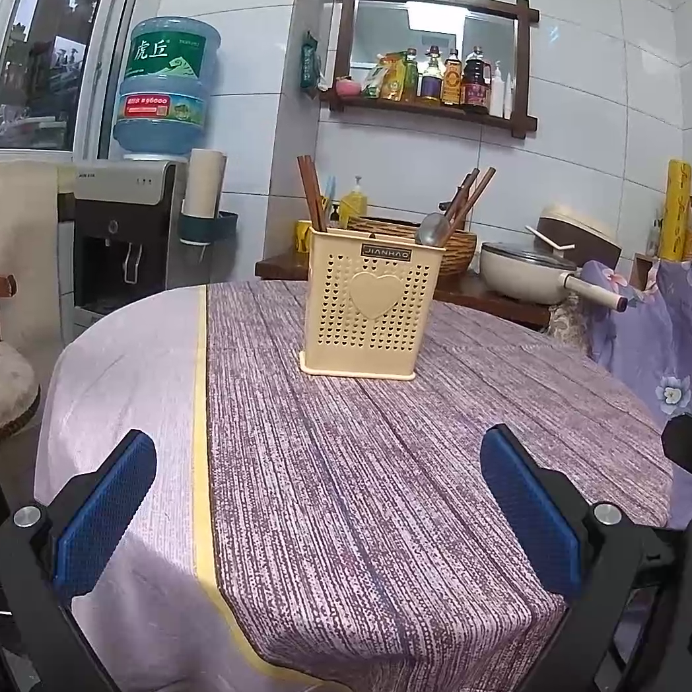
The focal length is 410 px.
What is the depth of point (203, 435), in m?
0.305
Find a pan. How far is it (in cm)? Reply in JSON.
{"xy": [516, 273], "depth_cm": 92.2}
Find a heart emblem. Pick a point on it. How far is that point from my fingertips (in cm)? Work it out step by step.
Where the fingertips would meet: at (317, 421), depth ≈ 13.1 cm
Heart emblem: at (374, 293), depth ≈ 41.9 cm
Forward = object depth - fingertip depth = 41.9 - 13.1 = 28.8 cm
Right of the fingertips ≈ 5.8 cm
Down from the fingertips ≈ -5.8 cm
Total distance = √(forward² + right² + down²) = √(28.8² + 5.8² + (-5.8)²) = 29.9 cm
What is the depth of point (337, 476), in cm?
27.8
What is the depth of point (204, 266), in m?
1.114
